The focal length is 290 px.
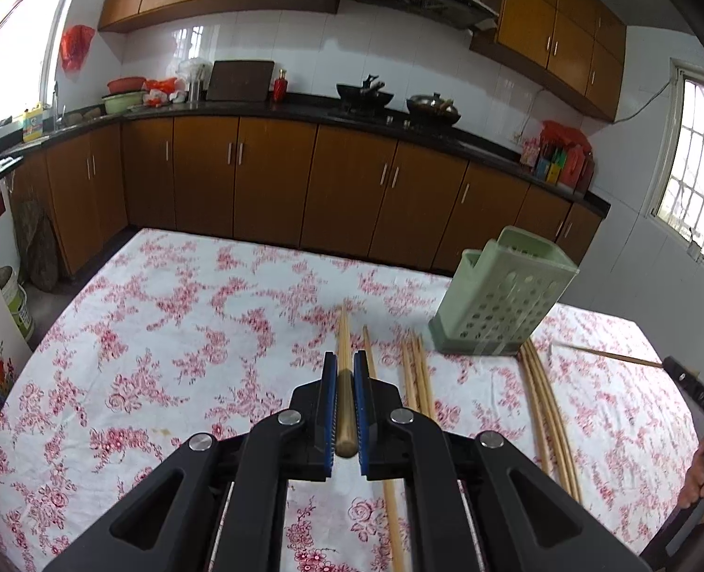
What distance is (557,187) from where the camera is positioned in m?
1.39

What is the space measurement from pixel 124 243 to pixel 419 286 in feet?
5.70

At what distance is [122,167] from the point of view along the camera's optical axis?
1172 mm

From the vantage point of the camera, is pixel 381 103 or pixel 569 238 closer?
pixel 381 103

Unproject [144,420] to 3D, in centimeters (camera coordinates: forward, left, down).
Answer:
(16.9, 16.6, 10.8)

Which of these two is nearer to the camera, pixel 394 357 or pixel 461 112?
pixel 394 357

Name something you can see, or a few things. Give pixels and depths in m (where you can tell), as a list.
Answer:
- pale green perforated utensil holder (504,302): 0.270 m
- wok (364,95): 1.215 m
- wooden chopstick (344,345)
- floral tablecloth (183,340): 0.245 m
- lidded pan (433,108): 1.274 m
- bucket (17,302)

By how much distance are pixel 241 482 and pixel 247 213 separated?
5.015 ft

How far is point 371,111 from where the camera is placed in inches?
52.88

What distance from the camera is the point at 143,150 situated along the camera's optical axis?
113.8cm

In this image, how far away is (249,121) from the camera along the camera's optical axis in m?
1.13

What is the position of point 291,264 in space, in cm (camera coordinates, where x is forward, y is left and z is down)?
(38.0, 8.0, -2.9)

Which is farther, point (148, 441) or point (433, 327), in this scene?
point (433, 327)

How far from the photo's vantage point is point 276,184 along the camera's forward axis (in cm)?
133.5

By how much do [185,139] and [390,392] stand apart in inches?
61.30

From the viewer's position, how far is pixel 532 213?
1418 millimetres

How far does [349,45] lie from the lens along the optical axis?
133.0 cm

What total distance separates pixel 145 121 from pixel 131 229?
27.90 inches
